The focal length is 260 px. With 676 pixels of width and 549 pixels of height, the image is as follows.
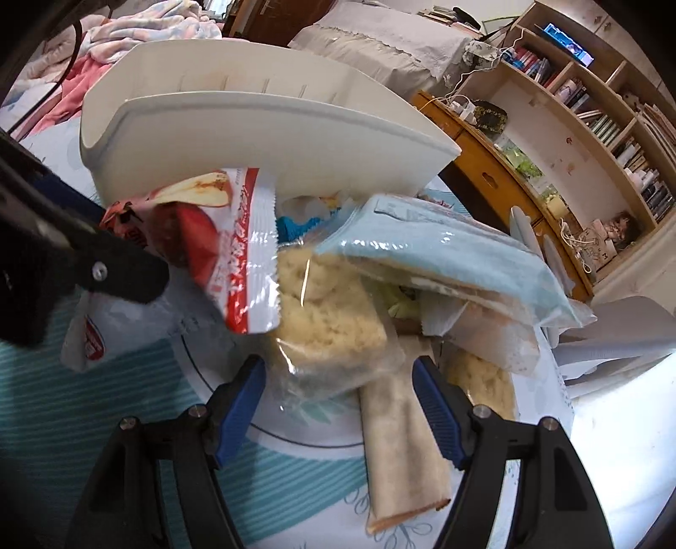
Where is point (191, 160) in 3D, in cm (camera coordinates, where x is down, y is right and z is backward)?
(-6.8, -7.7, -10.6)

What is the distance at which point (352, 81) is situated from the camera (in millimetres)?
297

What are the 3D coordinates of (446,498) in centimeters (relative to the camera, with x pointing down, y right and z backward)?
(12.7, 6.6, -11.0)

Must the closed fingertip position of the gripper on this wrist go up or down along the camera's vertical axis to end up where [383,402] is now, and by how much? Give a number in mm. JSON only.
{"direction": "down", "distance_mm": 25}

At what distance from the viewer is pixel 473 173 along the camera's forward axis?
34.75 inches

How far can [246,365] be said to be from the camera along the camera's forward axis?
10.3 cm

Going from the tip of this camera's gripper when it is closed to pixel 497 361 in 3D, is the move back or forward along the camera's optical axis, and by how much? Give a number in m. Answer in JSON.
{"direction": "forward", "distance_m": 0.029}

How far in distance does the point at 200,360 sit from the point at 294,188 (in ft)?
0.422

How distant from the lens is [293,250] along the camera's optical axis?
0.142 meters

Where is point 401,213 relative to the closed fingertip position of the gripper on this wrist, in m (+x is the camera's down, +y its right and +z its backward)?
(-0.082, 0.035, -0.014)

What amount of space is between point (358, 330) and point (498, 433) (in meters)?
0.077

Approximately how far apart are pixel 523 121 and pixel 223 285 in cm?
171.4

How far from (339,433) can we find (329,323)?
64mm

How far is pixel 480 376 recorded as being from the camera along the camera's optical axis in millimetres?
155

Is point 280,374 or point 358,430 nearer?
point 280,374

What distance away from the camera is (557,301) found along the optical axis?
0.328ft

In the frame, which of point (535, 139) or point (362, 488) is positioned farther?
point (535, 139)

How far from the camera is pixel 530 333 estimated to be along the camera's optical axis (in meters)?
0.149

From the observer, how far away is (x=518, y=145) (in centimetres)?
104.6

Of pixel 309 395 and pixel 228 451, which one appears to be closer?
pixel 228 451

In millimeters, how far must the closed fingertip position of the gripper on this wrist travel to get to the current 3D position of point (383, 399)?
34

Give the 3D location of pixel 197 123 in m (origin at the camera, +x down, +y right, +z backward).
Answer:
(-0.078, -0.066, -0.088)

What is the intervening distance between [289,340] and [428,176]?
219mm

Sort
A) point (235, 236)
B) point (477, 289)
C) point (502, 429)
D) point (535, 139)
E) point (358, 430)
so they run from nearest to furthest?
point (502, 429)
point (235, 236)
point (477, 289)
point (358, 430)
point (535, 139)

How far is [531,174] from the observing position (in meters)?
1.031

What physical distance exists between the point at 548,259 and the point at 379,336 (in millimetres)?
910

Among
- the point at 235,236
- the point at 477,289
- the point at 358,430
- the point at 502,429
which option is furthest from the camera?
the point at 358,430
